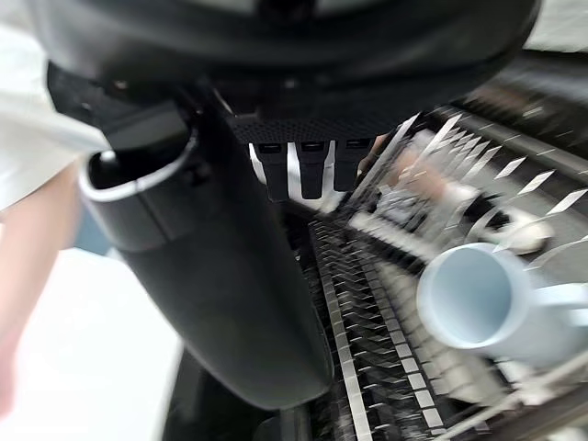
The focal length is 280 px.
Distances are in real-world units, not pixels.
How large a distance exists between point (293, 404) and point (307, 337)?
0.026 metres

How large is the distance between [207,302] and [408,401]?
35.7 cm

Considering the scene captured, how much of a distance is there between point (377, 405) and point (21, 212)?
0.495 m

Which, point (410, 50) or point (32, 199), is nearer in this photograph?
point (410, 50)

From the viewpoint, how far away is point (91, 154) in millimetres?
47

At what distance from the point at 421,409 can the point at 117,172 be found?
38.4 centimetres

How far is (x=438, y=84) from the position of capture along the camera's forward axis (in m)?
0.047

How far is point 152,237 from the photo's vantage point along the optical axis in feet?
0.159

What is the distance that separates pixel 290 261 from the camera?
0.065 metres

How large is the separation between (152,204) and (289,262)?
0.102 ft

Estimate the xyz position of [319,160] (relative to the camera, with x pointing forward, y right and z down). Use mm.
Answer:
(132, 10, -31)

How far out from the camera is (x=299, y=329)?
6.7cm

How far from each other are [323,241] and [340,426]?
1.142 ft

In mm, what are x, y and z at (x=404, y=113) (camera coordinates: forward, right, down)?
(55, 21, -22)

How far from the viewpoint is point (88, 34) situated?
1.49 inches

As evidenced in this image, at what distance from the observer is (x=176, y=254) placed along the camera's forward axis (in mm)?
51

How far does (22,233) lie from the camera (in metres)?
0.343

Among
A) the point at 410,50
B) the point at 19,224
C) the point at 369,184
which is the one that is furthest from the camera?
the point at 369,184

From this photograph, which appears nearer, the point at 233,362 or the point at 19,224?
the point at 233,362

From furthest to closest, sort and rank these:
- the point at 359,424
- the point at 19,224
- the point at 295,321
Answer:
1. the point at 19,224
2. the point at 359,424
3. the point at 295,321

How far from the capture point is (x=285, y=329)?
0.211ft

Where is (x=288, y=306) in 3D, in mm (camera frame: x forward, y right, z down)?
(63, -2, 19)
